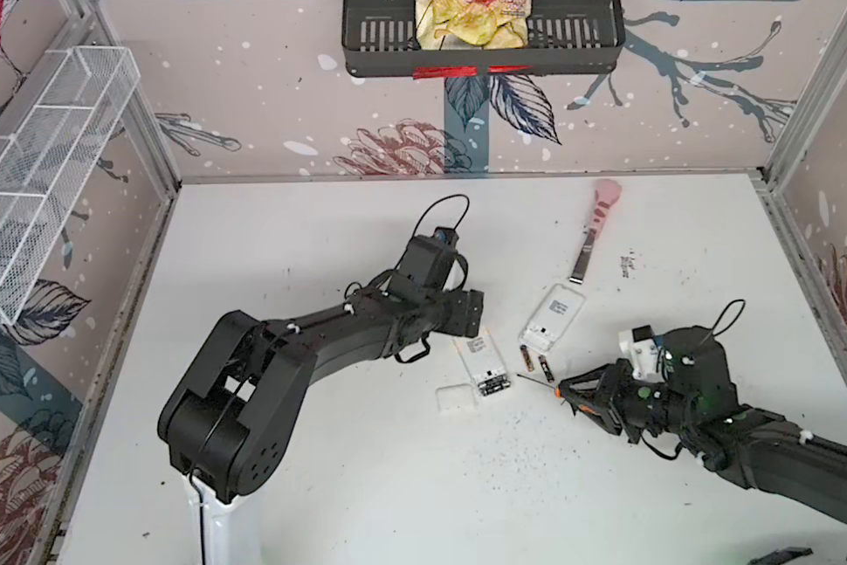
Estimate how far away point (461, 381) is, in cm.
95.8
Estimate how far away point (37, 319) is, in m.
0.890
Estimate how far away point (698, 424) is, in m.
0.701
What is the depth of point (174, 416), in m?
0.522
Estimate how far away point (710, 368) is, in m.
0.693
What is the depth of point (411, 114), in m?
1.183
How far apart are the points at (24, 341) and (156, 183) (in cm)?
45.1
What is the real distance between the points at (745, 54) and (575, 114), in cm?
29.9
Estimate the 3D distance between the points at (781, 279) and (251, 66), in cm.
99.5
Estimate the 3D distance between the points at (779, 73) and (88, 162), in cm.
109.5
